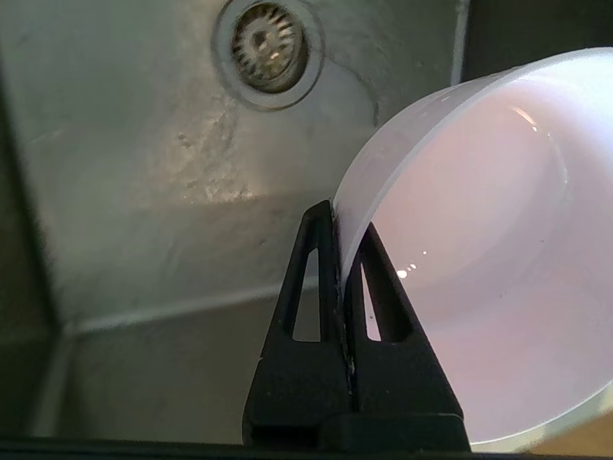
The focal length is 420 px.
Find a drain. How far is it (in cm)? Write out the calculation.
Location: (267, 48)
Edge pixels: (213, 54), (322, 54)
Size in the image = 322 − 213 = 109 px
True size ≈ 11.5 cm
Depth = focal length × true size / size in the image = 420 × 11.5 / 109 = 44.3 cm
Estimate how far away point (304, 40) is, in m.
0.43
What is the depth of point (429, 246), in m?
0.18
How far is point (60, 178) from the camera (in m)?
0.38
